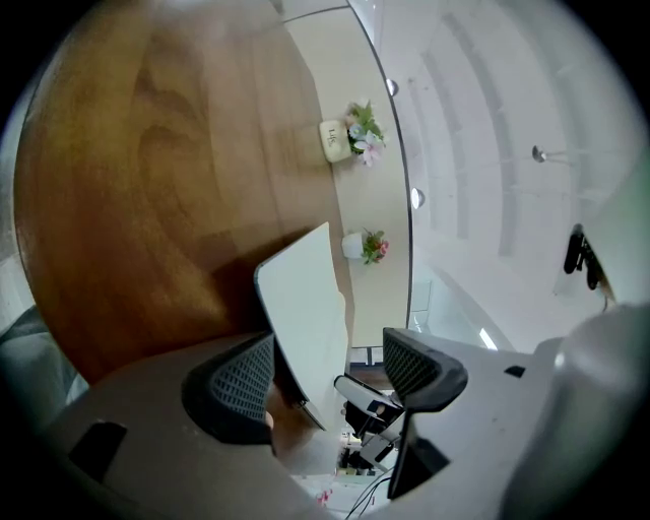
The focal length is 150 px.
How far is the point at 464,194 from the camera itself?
2781 millimetres

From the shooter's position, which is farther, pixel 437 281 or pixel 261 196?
pixel 437 281

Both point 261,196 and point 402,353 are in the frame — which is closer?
point 402,353

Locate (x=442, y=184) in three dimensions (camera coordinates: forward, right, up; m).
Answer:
(3.436, 3.106, 1.992)

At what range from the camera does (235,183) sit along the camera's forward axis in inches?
3.39

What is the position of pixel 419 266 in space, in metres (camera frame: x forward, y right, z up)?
(3.241, 2.088, -0.233)

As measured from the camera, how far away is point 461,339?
2.552m

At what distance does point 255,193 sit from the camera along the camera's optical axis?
4.21 inches

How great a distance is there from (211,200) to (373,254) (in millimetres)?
459

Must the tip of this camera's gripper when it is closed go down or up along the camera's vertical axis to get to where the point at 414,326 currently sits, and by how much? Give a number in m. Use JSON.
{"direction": "down", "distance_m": 1.794}

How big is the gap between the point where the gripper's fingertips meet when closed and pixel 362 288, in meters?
0.560

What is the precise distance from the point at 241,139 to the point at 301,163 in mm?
132

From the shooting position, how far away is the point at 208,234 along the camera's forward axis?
0.068 metres

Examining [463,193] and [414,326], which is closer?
[463,193]

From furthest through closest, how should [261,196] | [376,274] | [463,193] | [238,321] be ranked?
1. [463,193]
2. [376,274]
3. [261,196]
4. [238,321]

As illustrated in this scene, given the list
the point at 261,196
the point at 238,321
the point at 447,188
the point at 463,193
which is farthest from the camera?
the point at 447,188

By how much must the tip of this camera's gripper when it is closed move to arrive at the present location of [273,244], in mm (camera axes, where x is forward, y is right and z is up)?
(16, -55, 64)

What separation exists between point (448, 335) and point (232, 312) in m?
4.350

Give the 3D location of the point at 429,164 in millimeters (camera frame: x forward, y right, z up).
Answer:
(3723, 2994, 2788)

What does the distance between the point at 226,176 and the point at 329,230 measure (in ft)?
0.919

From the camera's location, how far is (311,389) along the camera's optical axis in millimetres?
128

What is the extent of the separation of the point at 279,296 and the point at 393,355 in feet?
0.268

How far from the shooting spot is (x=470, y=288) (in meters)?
1.729

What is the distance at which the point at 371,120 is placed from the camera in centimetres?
31.4

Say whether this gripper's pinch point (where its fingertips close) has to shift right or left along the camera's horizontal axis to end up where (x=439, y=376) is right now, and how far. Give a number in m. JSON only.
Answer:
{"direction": "right", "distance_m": 0.031}

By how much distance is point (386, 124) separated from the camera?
1.373 feet

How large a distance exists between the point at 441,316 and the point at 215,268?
445.1 centimetres
